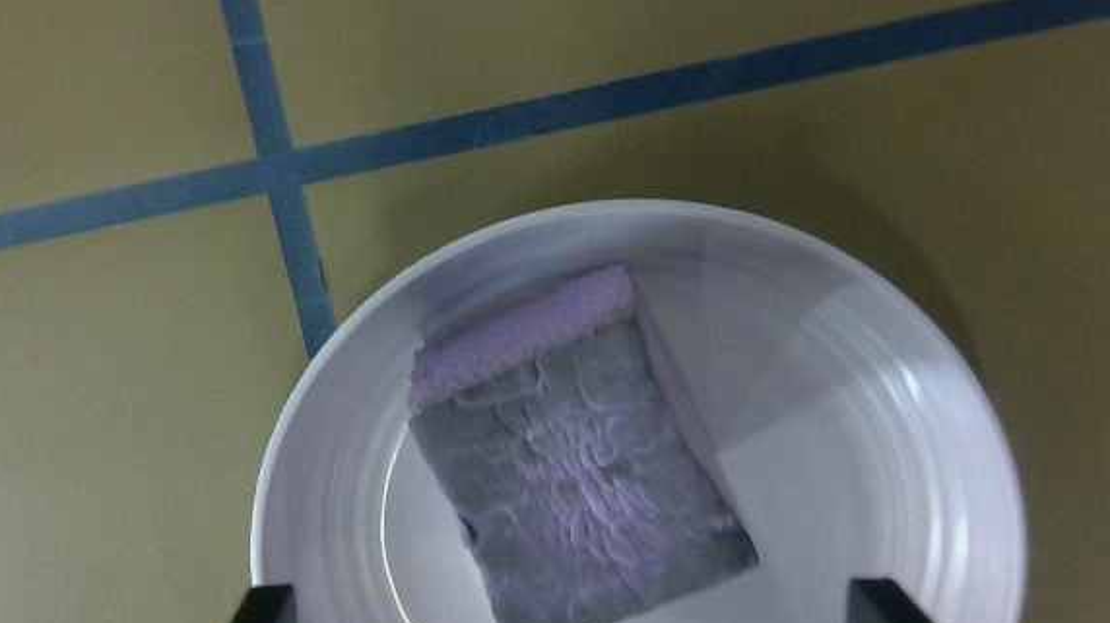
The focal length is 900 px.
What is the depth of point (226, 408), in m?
0.256
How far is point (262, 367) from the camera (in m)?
0.252
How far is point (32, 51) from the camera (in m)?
0.239
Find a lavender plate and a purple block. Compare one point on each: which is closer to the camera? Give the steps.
Lavender plate: at (916, 455), depth ≈ 23.5 cm
Purple block: at (577, 491), depth ≈ 18.8 cm
Comparison: 18.8 < 23.5
Closer: purple block
